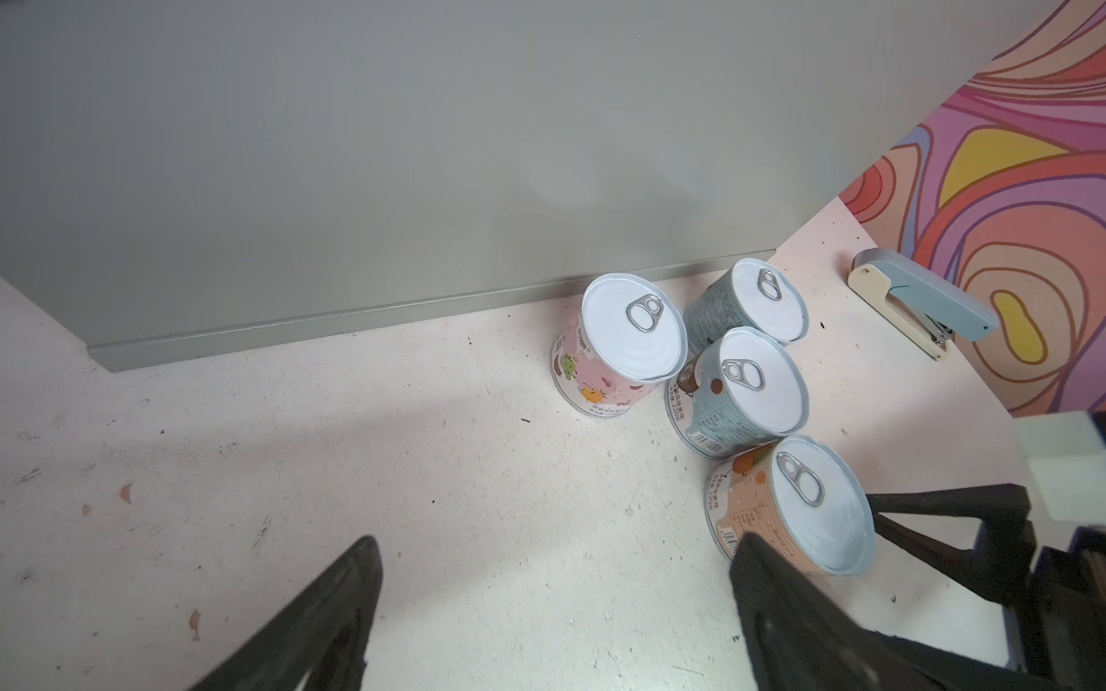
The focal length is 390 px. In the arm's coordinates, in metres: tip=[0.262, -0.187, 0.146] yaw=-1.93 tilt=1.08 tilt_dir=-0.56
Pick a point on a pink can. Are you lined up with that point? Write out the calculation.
Pink can: pixel (622, 341)
Going straight down, the gripper lands at: (459, 589)
Offset right in the image ≈ 0.073 m
Offset up in the image ≈ 0.119 m
Image right, in the arm's axes = (cos(yaw), sin(yaw)) = (cos(-1.93), sin(-1.93)) = (-0.352, -0.936)
Image up, in the arm's axes = (-sin(yaw), cos(yaw)) = (0.936, -0.352)
Move = offset right × image right + offset up × image up = 0.073 × (-0.352, -0.936) + 0.119 × (0.936, -0.352) = (0.086, -0.110) m
New position = tip + move = (0.262, -0.187) + (0.086, -0.110) = (0.348, -0.297) m
Length of the move = √(0.086² + (-0.110)²) = 0.140 m
Lined up (within 0.02 m)? 0.140 ≥ 0.02, so no
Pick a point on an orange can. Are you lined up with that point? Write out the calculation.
Orange can: pixel (795, 514)
Going straight down, the gripper lands at: (459, 589)
Offset right in the image ≈ 0.178 m
Offset up in the image ≈ 0.033 m
Image right, in the arm's axes = (cos(yaw), sin(yaw)) = (cos(-1.93), sin(-1.93)) = (-0.352, -0.936)
Image up, in the arm's axes = (-sin(yaw), cos(yaw)) = (0.936, -0.352)
Move = offset right × image right + offset up × image up = 0.178 × (-0.352, -0.936) + 0.033 × (0.936, -0.352) = (-0.032, -0.178) m
New position = tip + move = (0.262, -0.187) + (-0.032, -0.178) = (0.230, -0.365) m
Length of the move = √((-0.032)² + (-0.178)²) = 0.181 m
Lined up (within 0.02 m)? 0.181 ≥ 0.02, so no
